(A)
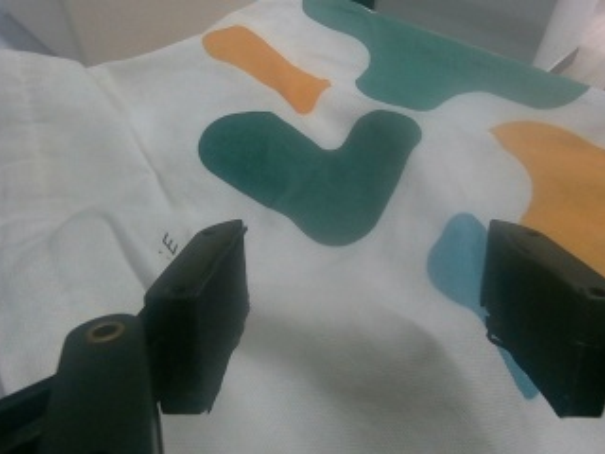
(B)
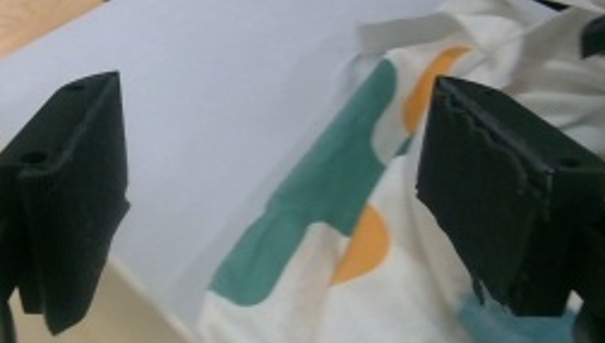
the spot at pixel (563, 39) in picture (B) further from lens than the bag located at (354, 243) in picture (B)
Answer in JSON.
{"estimate": true}
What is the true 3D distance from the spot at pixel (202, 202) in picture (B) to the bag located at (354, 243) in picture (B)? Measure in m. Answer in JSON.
{"estimate_m": 0.101}
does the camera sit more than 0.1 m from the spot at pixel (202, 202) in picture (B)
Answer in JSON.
{"estimate": true}
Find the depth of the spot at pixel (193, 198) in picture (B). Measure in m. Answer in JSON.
{"estimate_m": 0.315}
